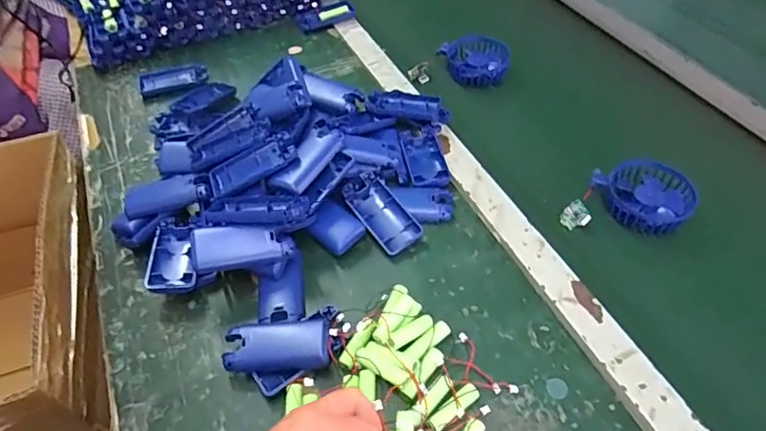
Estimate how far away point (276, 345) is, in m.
0.457
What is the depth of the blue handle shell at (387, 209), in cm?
55.6
